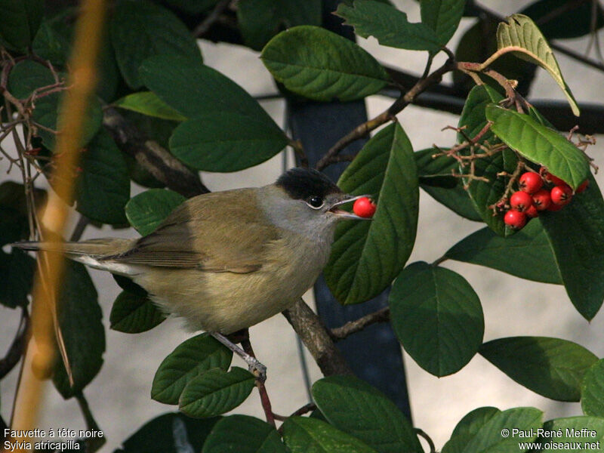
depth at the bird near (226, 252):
44.7 centimetres
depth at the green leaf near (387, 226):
39.7 centimetres
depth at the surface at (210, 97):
42.1 centimetres
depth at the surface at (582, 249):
36.1 centimetres
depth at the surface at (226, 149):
40.9 centimetres
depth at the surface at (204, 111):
41.8 centimetres
